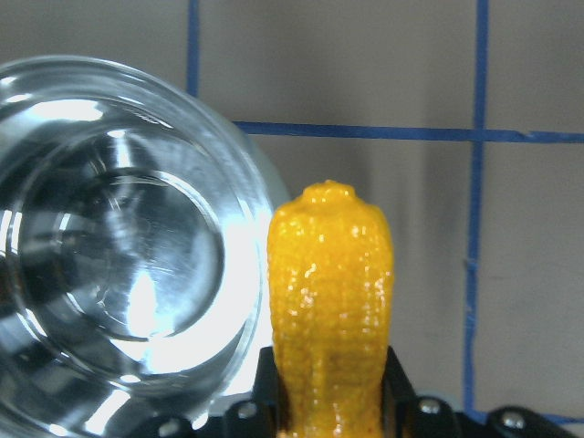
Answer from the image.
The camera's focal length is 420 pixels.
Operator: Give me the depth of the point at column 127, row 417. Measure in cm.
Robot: 27.2 centimetres
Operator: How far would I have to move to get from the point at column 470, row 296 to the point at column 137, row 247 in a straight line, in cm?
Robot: 27.6 centimetres
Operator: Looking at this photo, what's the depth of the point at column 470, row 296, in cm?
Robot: 35.7 centimetres
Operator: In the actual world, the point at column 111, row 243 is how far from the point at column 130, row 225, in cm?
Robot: 2.0 centimetres
